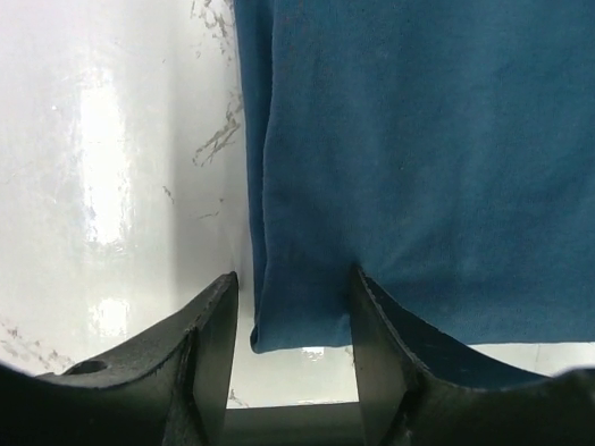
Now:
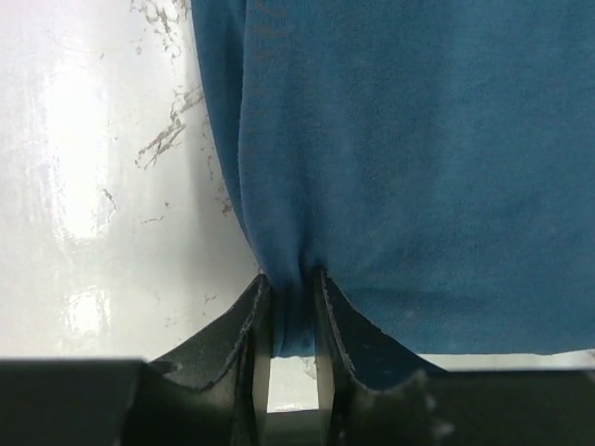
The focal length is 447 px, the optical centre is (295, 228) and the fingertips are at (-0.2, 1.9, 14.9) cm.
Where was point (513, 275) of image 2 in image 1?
[555, 261]
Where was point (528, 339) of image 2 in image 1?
[578, 330]
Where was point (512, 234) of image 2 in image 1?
[552, 218]
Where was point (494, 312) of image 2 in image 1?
[535, 301]
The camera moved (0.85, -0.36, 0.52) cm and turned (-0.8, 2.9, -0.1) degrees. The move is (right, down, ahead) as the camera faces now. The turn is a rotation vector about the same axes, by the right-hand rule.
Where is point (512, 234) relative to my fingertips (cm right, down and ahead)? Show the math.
Same point in image 1: (552, 218)
Lens distortion: too large to triangulate
Depth by eye ~ 15.8 cm
Right of the camera = (x - centre x) * depth / focal length = (512 - 295) * 15.8 / 447 = 7.7 cm
Down from the camera = (y - centre y) * depth / focal length = (234 - 228) * 15.8 / 447 = 0.2 cm
From the fingertips = (right, down, depth) - fingertips = (7.7, 0.2, 15.8) - (-0.2, 1.9, 14.9) = (7.9, -1.7, 0.9) cm
Would the fingertips close on that exact spot? no
